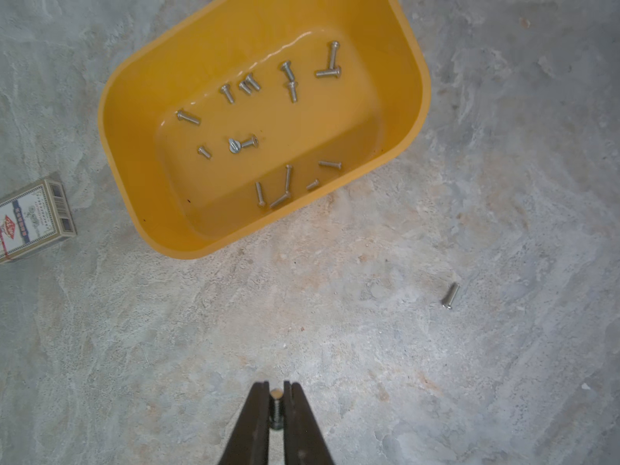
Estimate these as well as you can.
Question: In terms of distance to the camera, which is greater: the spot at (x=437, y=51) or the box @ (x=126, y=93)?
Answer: the spot at (x=437, y=51)

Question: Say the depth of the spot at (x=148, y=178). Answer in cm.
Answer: 22.7 centimeters

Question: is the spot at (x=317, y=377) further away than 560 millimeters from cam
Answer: no

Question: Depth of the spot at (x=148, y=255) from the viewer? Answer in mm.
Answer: 254 millimeters

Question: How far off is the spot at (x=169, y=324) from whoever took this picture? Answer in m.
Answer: 0.251 meters

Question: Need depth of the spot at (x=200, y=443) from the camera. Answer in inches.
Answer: 9.7 inches

